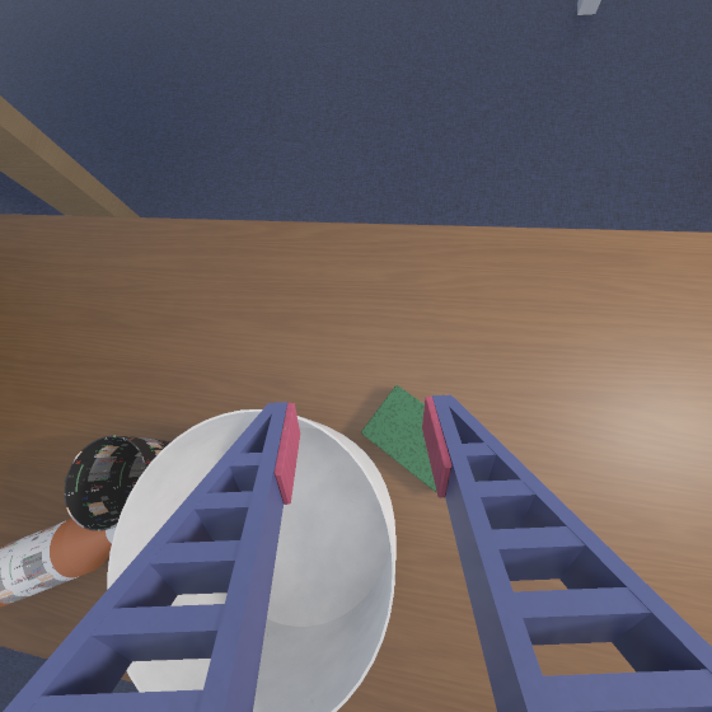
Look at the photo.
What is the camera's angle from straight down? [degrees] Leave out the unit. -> 17
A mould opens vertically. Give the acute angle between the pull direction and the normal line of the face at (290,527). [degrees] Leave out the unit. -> 0
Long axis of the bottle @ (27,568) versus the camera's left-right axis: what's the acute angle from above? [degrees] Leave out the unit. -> 21
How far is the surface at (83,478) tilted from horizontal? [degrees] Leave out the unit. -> 88
